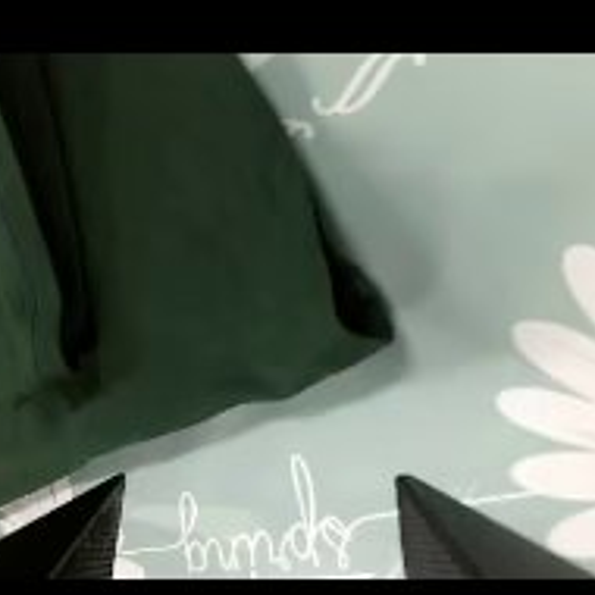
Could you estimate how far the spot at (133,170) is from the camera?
about 22.9 cm
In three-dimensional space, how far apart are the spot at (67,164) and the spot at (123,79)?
about 3.8 cm
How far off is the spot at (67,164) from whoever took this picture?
about 23.8 cm
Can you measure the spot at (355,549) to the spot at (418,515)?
about 7.1 cm
